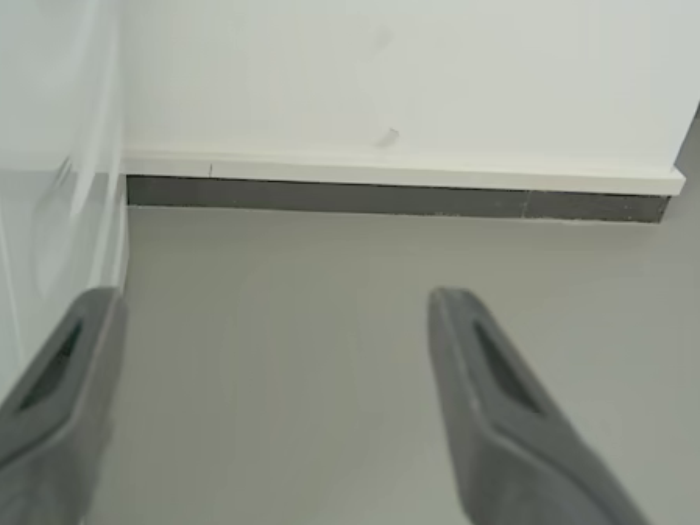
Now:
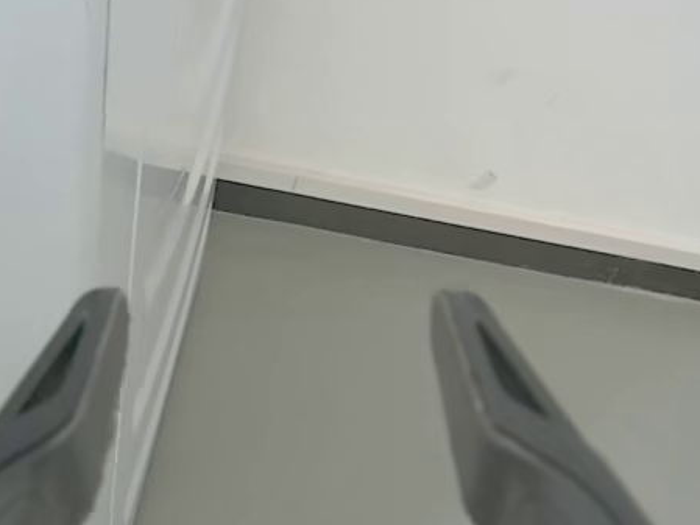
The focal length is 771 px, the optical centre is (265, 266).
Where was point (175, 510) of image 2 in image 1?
[126, 494]
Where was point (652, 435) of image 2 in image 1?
[574, 352]
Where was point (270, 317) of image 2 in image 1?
[200, 299]
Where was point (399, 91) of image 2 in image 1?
[291, 63]
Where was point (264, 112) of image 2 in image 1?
[165, 103]
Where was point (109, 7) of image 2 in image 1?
out of view
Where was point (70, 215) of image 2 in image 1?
out of view
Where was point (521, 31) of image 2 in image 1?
out of view
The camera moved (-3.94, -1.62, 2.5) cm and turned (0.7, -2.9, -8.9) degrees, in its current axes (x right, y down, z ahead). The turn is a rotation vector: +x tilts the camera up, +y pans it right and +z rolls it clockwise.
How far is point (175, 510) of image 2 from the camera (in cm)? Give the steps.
In image 1: (126, 494)
Lens distortion: small
Corrected for the turn = (126, 494) rotated by (-0.7, 2.9, 8.9) degrees = (131, 481)
Shift in x = 131 - 175 = -44 px
Pixels from centre = 131 - 265 = -134 px
Depth = (focal length · move right - pixels from centre · move ahead) / shift = (771 · (-3.94) - (-134) · 2.5) / (-44) = (-3037.74 - (-335)) / (-44) = -2702.74 / (-44) = 61.4 cm
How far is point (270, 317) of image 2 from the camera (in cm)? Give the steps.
In image 1: (200, 299)
Lens distortion: small
Corrected for the turn = (200, 299) rotated by (-0.7, 2.9, 8.9) degrees = (234, 301)
Shift in x = 234 - 270 = -36 px
Pixels from centre = 234 - 265 = -31 px
Depth = (focal length · move right - pixels from centre · move ahead) / shift = (771 · (-3.94) - (-31) · 2.5) / (-36) = (-3037.74 - (-77.5)) / (-36) = -2960.24 / (-36) = 82.2 cm
